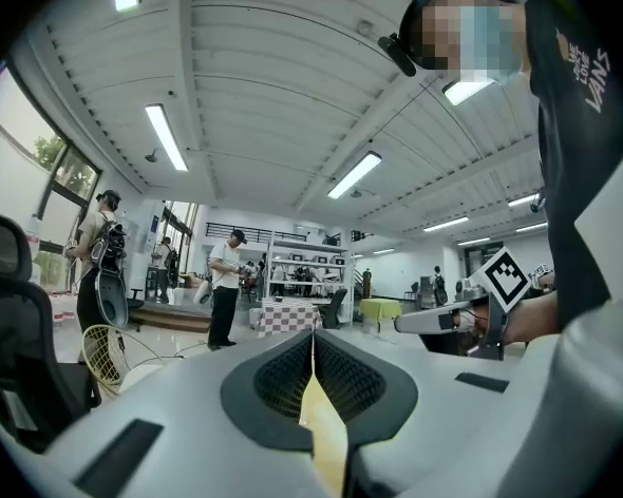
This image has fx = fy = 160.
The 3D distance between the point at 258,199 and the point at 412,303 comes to 19.6 feet.
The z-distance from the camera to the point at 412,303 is 16.1 feet.
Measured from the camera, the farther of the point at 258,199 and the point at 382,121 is the point at 258,199.
